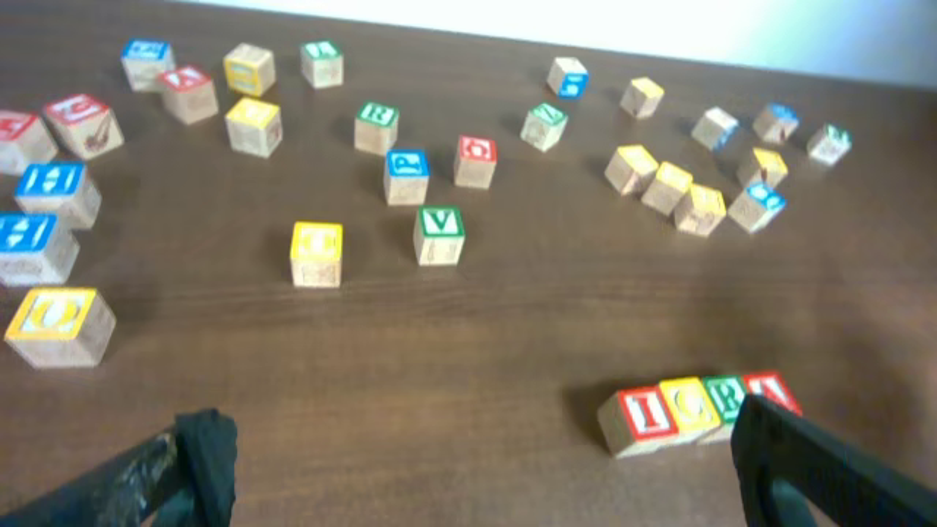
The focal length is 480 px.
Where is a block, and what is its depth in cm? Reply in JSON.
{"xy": [60, 330], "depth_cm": 23.5}
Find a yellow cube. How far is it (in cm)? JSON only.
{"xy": [700, 207], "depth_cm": 41.7}
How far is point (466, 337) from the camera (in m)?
0.319
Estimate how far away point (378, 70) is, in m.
0.507
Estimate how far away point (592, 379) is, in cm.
31.8
